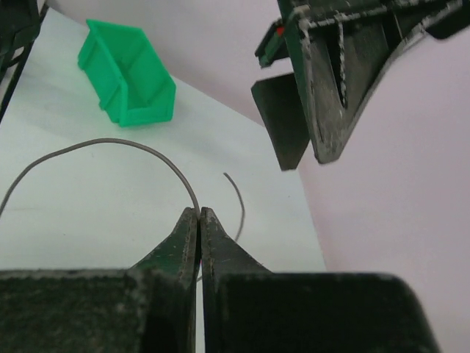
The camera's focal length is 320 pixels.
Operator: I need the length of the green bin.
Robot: In real life, the green bin is about 19.6 cm long.
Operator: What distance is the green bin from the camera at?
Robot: By my estimate, the green bin is 60.9 cm from the camera.
